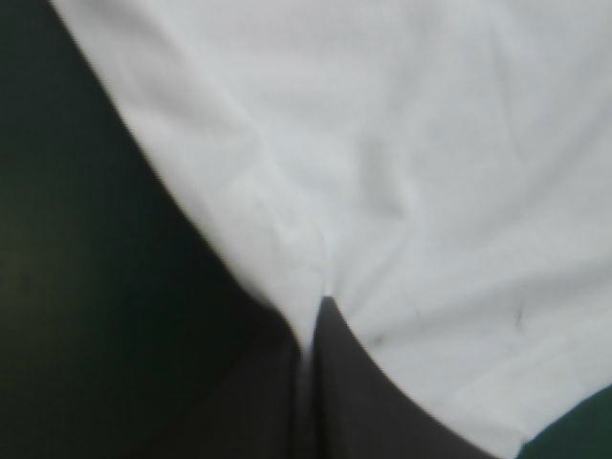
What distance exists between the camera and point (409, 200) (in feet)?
0.464

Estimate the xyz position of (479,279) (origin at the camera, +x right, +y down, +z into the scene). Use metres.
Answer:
(0.056, 0.023, 0.150)

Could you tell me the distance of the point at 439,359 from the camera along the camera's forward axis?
15.2 cm

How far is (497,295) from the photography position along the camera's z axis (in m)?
0.153

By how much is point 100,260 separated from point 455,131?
0.108m

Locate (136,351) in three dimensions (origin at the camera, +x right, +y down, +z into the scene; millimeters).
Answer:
(-46, 41, 132)

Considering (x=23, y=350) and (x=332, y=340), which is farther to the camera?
(x=23, y=350)

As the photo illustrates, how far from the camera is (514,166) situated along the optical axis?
0.151m

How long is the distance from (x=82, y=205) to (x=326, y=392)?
0.273ft

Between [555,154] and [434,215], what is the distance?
0.151 feet

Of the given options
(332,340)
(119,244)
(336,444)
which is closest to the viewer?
(336,444)

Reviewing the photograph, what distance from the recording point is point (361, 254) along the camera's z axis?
0.138 m

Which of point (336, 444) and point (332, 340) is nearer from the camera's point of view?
point (336, 444)

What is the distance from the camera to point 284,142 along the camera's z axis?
0.130m

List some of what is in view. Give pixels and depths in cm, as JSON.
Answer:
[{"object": "T-shirt", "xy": [383, 144], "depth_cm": 13.8}]

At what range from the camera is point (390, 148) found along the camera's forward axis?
0.138 metres

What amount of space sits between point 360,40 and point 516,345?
11.3 centimetres

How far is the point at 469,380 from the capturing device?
157 mm
